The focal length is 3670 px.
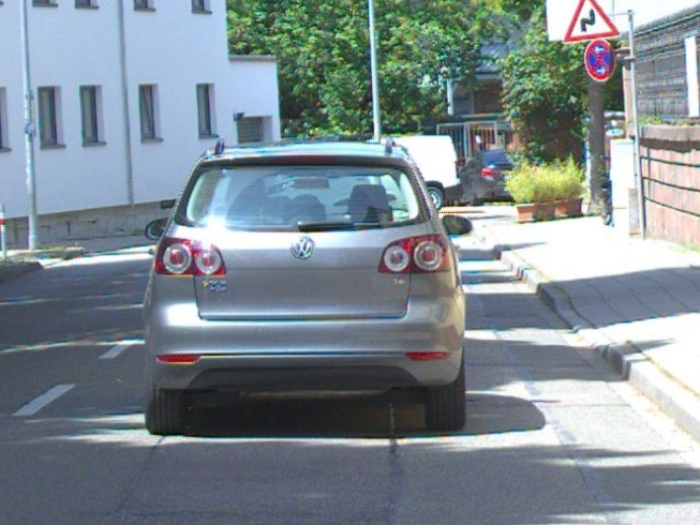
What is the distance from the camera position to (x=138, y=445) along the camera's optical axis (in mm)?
19705

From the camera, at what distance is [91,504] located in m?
16.4

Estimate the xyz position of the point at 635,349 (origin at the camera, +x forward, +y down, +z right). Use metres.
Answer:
(28.89, 0.68, 2.24)

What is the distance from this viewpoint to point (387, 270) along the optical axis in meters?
18.9

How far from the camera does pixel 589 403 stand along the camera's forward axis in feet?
76.1

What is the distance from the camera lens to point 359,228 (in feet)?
62.6

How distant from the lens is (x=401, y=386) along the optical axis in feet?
62.1

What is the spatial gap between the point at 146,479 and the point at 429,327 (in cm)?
203

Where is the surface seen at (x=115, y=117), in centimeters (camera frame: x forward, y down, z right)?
(7642, -300, -487)

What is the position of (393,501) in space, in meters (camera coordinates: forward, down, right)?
(16.53, 1.07, 0.20)

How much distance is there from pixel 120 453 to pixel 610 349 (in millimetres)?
10888

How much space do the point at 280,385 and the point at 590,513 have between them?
3.33 meters

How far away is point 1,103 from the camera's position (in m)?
70.1

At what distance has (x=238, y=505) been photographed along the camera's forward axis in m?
16.3

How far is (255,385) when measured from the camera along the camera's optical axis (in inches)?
744
